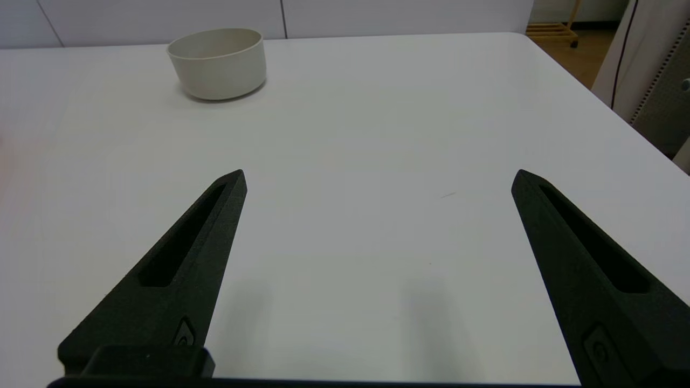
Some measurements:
| straight-line distance pixel (377,116) to pixel (636,177) (centimeters) | 26 |
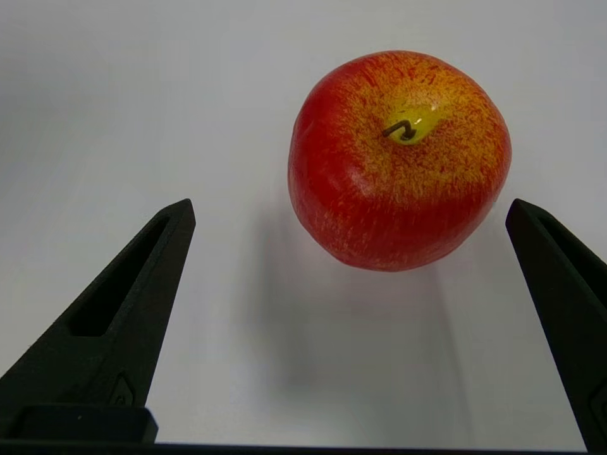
| straight-line distance pixel (269,53) to pixel (231,220) (centimeters) | 11 |
